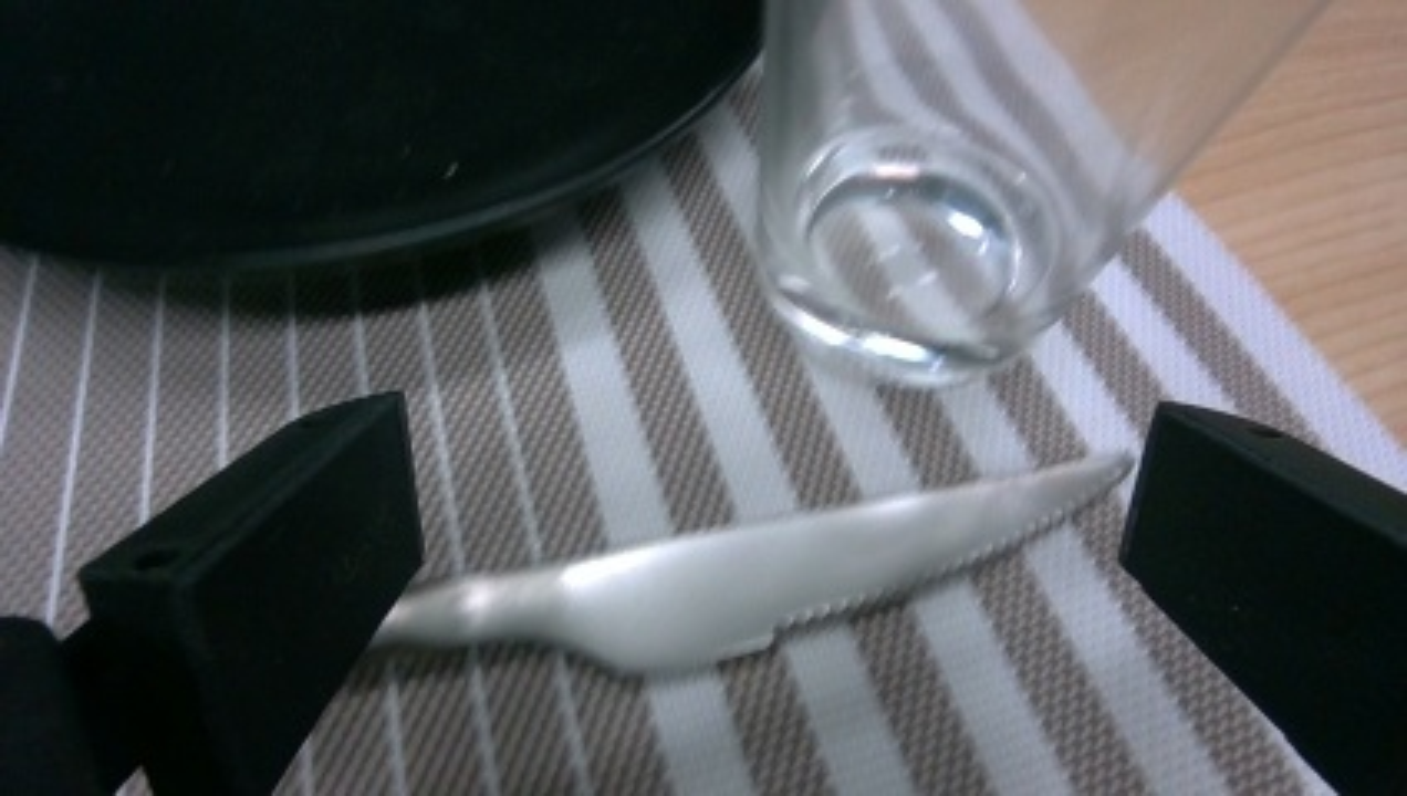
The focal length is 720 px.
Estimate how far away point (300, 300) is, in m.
0.15
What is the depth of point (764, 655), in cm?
11.5
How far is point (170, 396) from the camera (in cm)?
13.4
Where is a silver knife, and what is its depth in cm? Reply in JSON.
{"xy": [675, 605], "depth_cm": 11.4}
